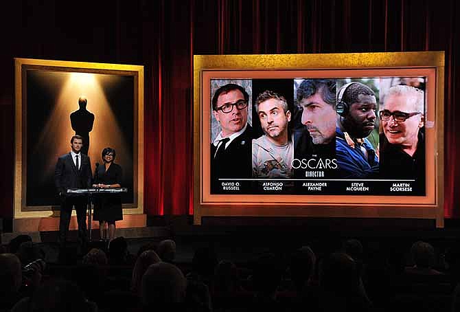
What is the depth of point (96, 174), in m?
8.77
